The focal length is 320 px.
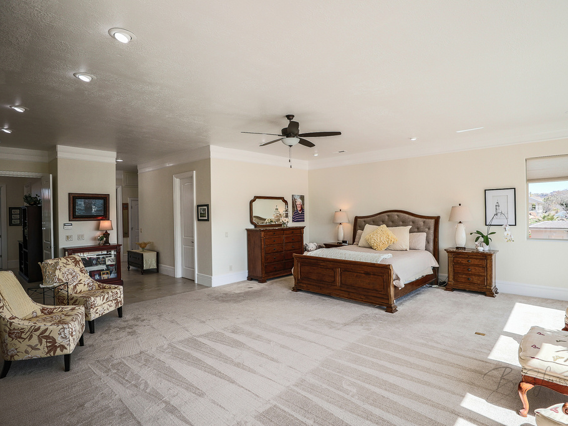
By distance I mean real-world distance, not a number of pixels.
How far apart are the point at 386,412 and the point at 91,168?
6390 mm

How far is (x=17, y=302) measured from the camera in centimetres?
306

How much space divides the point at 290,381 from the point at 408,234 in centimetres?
422

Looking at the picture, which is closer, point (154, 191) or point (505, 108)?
point (505, 108)

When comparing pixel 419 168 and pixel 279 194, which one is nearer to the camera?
pixel 419 168

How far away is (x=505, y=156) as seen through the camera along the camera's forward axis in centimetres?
532

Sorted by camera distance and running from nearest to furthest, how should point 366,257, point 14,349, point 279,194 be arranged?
point 14,349 → point 366,257 → point 279,194

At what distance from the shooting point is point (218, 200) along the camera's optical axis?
6221 millimetres

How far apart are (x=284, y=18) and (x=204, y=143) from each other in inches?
160

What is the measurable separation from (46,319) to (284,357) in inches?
90.7

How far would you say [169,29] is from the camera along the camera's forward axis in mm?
2195

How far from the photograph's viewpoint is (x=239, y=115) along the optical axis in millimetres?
4151

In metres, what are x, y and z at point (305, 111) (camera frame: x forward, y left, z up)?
(4.01, -0.27, 1.28)

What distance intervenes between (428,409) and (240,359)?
163 cm

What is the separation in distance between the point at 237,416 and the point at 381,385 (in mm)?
1155

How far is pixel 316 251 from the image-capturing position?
5575 millimetres

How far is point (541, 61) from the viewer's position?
273 centimetres

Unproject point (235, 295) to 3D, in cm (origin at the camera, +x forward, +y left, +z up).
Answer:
(538, 82, -140)

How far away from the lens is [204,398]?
2411mm

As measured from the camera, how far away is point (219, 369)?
2.84 metres

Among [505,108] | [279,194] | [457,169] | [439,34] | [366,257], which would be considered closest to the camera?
[439,34]

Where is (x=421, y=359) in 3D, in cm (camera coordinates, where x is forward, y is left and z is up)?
(296, -128, -137)

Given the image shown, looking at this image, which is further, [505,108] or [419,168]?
[419,168]
